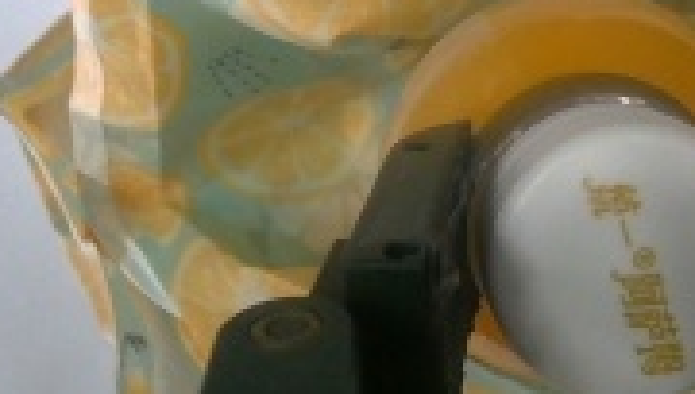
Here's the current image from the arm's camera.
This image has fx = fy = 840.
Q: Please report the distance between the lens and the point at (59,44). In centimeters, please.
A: The depth is 20.9 cm.
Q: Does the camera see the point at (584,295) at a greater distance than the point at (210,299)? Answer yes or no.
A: No.
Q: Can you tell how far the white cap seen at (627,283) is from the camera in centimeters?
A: Depth: 8.4 cm.
